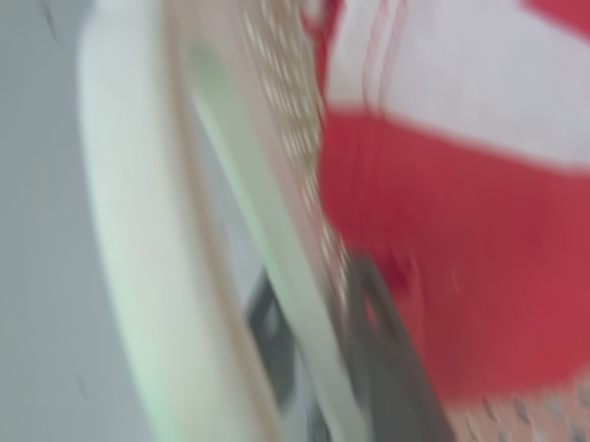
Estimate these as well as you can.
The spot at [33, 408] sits 22.8 inches from the camera.
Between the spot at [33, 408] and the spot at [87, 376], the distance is 3.2 inches.
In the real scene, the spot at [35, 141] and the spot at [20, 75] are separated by 2.8 inches, point to point.
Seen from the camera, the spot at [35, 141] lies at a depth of 20.8 inches.
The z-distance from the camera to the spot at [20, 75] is 20.3 inches.
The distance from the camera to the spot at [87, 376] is 22.5 inches.
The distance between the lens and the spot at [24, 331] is 22.3 inches.
